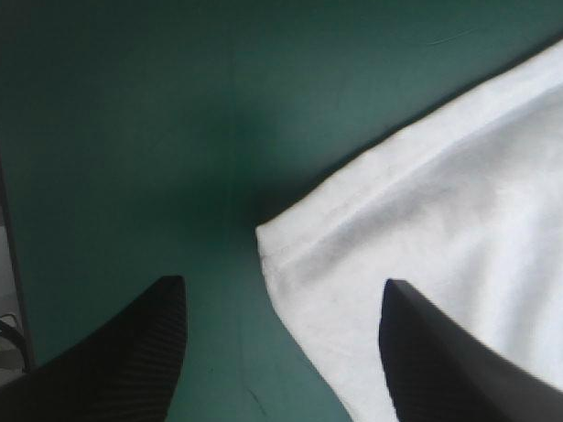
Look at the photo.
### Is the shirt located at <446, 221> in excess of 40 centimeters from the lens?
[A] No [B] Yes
A

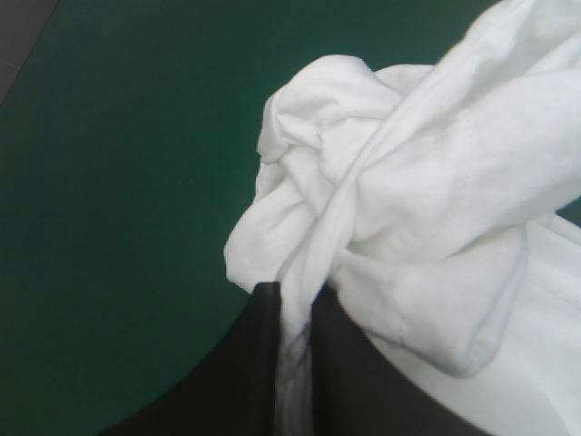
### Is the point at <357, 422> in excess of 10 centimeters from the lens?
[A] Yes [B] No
B

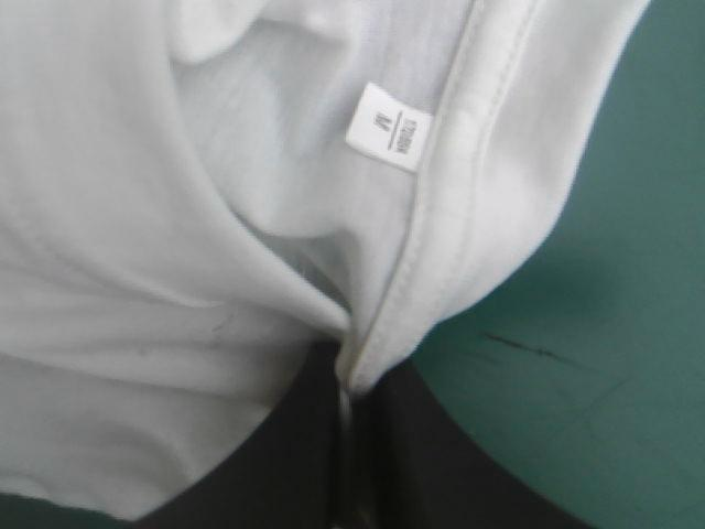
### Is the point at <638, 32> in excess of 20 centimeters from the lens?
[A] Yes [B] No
B

